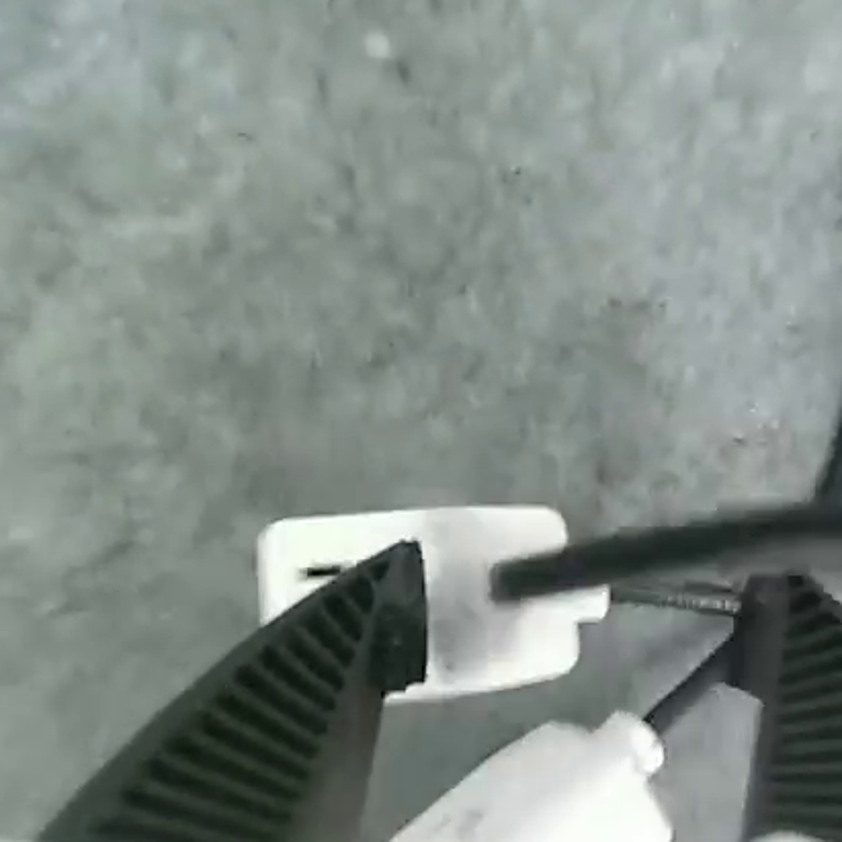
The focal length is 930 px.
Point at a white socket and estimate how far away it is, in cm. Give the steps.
Location: (468, 654)
Endpoints: (427, 509), (441, 699)
Size in pixels = √((441 − 427)² + (699 − 509)²) = 191 px
True size ≈ 3.1 cm
Depth = focal length × true size ÷ size in pixels = 930 × 3.1 ÷ 191 = 15.1 cm
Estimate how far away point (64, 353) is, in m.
0.16
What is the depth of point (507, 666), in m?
0.15
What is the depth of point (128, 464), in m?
0.16
